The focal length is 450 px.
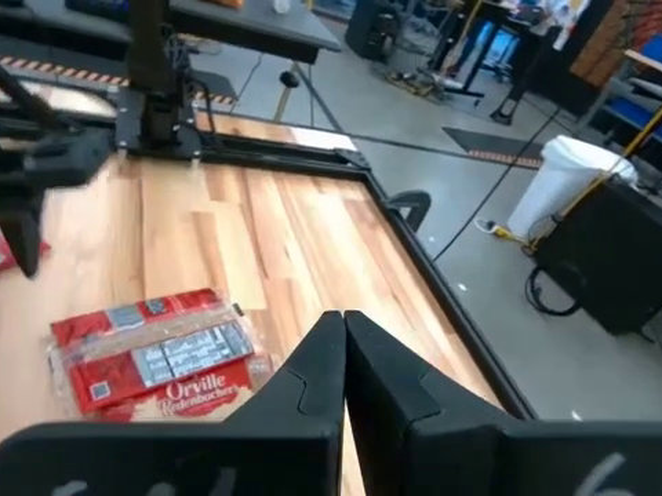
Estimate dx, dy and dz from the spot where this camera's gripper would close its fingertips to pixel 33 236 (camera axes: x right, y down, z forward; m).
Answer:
(-0.207, -0.027, 0.182)

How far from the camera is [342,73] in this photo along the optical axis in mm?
4197

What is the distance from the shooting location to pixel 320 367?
74mm

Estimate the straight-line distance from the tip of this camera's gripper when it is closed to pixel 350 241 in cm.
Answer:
57.8

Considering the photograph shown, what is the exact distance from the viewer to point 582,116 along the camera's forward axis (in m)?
5.045

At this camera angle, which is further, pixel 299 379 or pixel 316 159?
pixel 316 159

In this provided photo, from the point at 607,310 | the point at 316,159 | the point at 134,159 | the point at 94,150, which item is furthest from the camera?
the point at 607,310

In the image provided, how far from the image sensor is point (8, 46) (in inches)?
32.18

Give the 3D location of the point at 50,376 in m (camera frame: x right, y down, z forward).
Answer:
(-0.242, 0.111, 0.368)

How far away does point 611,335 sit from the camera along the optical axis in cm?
226.6

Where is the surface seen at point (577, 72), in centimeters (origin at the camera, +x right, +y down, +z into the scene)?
(268.7, -192.4, 505.4)

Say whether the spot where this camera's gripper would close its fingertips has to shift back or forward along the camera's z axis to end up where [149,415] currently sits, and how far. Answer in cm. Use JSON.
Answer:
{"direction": "forward", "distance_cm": 26.0}

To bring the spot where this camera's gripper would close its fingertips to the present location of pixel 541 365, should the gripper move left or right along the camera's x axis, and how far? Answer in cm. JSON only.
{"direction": "right", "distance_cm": 86.9}

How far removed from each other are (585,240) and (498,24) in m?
3.017

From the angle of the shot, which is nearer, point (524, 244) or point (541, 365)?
point (541, 365)

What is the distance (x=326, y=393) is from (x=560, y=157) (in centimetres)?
276.5

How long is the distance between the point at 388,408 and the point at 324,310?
1.596 feet

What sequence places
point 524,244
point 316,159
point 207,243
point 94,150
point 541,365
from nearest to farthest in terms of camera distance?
point 94,150, point 207,243, point 316,159, point 541,365, point 524,244

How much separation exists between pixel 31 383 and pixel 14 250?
5.49 inches

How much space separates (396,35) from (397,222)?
4.550 m

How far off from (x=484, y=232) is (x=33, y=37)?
7.905ft

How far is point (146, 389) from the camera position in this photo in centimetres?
37.8

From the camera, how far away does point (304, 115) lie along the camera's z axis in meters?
3.146

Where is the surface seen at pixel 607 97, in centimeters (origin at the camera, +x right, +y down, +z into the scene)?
(280.3, -153.4, 470.7)

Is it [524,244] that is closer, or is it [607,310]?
[607,310]

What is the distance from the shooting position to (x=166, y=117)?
0.651 metres

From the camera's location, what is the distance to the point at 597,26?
4.852 metres
